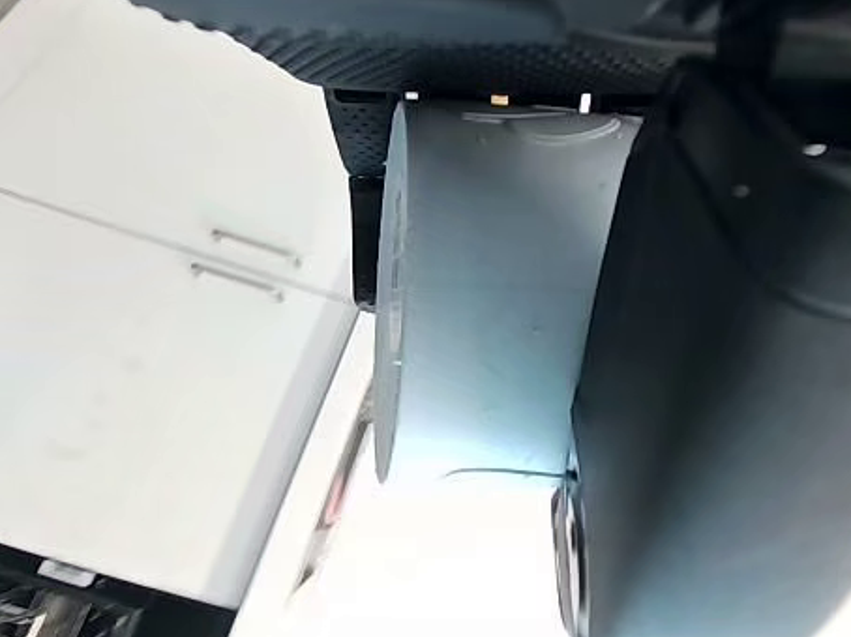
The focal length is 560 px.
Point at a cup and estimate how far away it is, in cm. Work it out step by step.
Position in the image: (486, 302)
Edges: (493, 473), (512, 106)
Apparent size = √((512 − 493)² + (473 − 106)²) = 367 px
Real size ≈ 5.3 cm
Distance from the camera = focal length × real size / apparent size = 560 × 5.3 / 367 = 8.1 cm
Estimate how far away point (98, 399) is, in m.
0.726
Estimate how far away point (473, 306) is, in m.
0.074
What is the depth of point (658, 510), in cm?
5.8
